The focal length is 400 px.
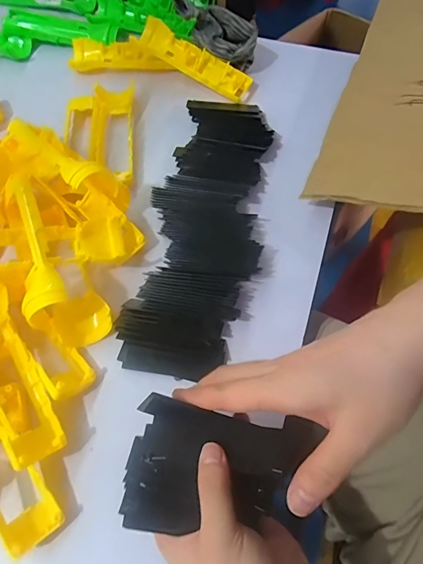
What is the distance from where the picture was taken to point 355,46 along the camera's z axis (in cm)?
93.9

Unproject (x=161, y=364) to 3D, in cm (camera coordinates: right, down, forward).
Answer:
(-4.6, 7.7, 37.0)

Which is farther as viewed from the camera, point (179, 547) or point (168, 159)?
point (168, 159)

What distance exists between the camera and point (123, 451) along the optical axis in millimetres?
348

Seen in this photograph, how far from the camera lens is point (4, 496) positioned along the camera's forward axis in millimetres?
328

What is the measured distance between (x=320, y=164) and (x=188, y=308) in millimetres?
211

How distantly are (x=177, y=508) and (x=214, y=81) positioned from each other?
49.1 cm

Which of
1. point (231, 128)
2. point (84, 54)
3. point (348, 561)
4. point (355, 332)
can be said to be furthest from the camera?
point (84, 54)

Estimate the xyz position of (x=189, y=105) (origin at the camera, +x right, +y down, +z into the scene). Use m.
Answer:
(-0.028, -0.222, 0.500)

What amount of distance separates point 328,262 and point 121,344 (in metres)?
0.894

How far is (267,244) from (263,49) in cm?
31.5

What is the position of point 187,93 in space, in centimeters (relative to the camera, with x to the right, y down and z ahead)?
(-3.1, -24.6, 52.0)

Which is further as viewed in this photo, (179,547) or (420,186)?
(420,186)

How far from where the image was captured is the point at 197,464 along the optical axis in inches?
10.21

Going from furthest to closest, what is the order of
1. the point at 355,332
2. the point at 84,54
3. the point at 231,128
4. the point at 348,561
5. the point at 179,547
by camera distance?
the point at 84,54
the point at 231,128
the point at 348,561
the point at 179,547
the point at 355,332

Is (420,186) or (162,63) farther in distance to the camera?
(162,63)

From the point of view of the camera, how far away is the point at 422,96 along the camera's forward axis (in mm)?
406

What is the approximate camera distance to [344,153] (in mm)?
425

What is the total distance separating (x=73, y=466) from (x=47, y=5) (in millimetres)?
642

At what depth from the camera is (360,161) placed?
0.412m

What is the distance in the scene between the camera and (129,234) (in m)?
0.414

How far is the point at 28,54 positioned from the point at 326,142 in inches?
17.58

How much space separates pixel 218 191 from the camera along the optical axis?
42.6cm
